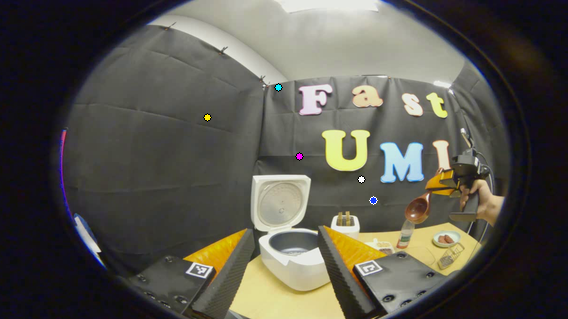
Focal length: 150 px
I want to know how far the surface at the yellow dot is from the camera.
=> I'd estimate 880 mm.
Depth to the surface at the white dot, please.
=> Close to 945 mm.
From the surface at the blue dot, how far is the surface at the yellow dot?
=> Around 1303 mm, point to point.
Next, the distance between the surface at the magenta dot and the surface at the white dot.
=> The distance is about 502 mm.
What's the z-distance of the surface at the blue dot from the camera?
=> The camera is 878 mm from the surface at the blue dot.
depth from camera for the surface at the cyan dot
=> The depth is 1422 mm.
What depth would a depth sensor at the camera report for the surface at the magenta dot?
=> It's 1152 mm away.
